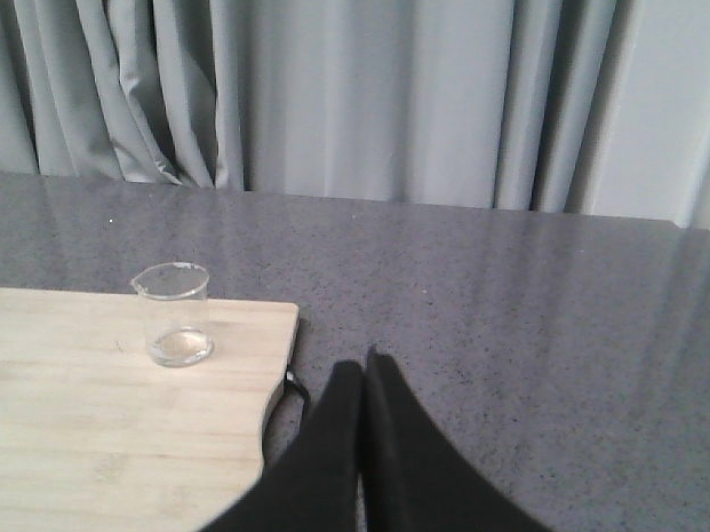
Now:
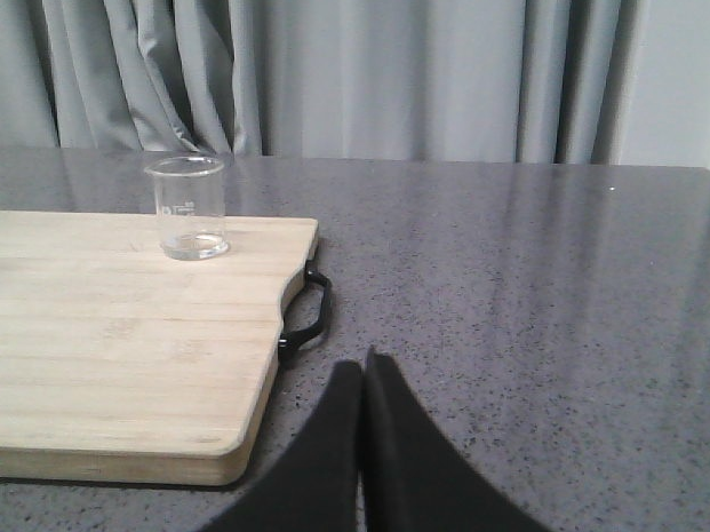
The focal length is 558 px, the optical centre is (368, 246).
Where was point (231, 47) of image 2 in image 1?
[215, 87]
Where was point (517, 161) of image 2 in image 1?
[494, 206]
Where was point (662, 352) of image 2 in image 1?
[609, 486]
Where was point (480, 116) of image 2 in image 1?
[460, 162]
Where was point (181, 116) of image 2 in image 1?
[163, 150]
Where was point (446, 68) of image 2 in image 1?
[428, 114]
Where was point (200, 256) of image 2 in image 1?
[185, 362]
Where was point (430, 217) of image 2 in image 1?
[407, 289]
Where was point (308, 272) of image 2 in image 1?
[288, 378]
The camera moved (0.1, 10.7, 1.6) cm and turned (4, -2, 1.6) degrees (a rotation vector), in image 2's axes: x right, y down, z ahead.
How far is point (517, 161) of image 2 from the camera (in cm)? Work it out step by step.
In image 1: (494, 206)
Lens distortion: small
Without the rotation = (494, 206) rotated by (-4, 2, -1.6) degrees = (514, 241)
Parallax in y = 241 − 161 = 80 px
Pixels from centre = 241 − 246 = -5 px
Depth = (focal length × move down − pixels from centre × move ahead) / parallax = (558 × 10.7 − (-5) × 1.6) / 80 = (5970.6 − (-8)) / 80 = 5978.6 / 80 = 74.7 cm
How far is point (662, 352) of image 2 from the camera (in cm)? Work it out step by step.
In image 1: (609, 486)
Lens distortion: small
Without the rotation = (609, 486) rotated by (-4, 2, -1.6) degrees = (649, 531)
Parallax in y = 531 − 352 = 179 px
Pixels from centre = 531 − 246 = 285 px
Depth = (focal length × move down − pixels from centre × move ahead) / parallax = (558 × 10.7 − 285 × 1.6) / 179 = (5970.6 − 456) / 179 = 5514.6 / 179 = 30.8 cm
